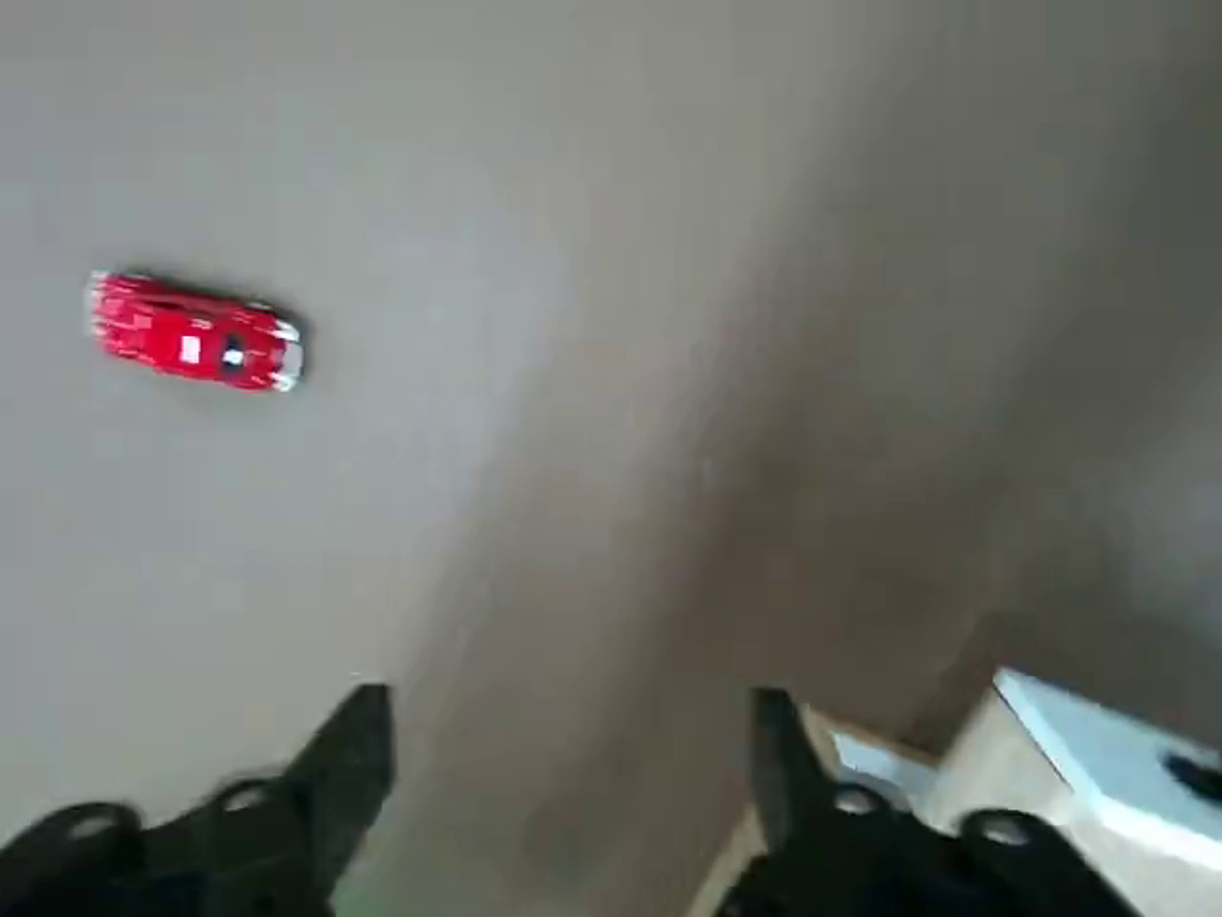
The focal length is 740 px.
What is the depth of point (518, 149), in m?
0.368
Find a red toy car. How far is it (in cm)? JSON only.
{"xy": [197, 335], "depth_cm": 37.8}
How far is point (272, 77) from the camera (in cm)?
36.7
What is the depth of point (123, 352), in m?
0.391
